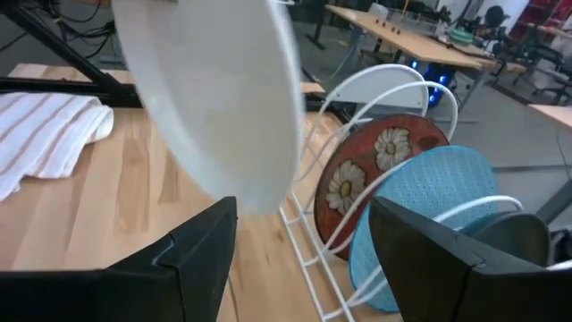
1. The round red plate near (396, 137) is how far from the camera?
About 371 mm
2. how much further does the gripper need to advance to be level with the light blue dish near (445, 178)
About 191 mm
3. The round red plate right of the gripper?
Yes
4. In the photo, does the light blue dish appear to the left of the hand?
No
